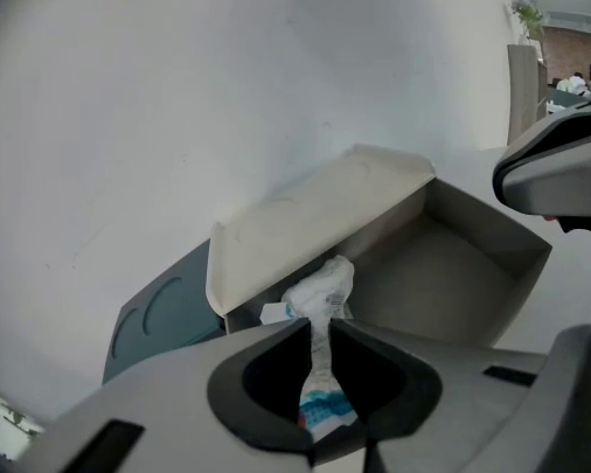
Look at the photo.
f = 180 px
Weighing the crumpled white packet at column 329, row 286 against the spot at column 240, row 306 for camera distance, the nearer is the crumpled white packet at column 329, row 286.
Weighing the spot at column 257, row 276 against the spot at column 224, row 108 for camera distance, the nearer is the spot at column 257, row 276.
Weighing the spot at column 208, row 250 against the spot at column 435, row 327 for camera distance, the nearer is the spot at column 435, row 327.
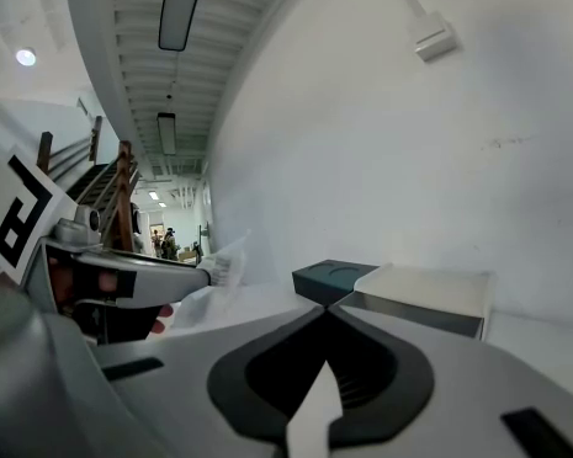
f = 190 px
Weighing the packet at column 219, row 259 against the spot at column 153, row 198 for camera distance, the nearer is the packet at column 219, row 259.
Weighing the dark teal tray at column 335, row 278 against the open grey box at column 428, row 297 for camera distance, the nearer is the open grey box.
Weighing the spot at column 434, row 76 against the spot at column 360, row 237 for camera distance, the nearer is the spot at column 434, row 76.
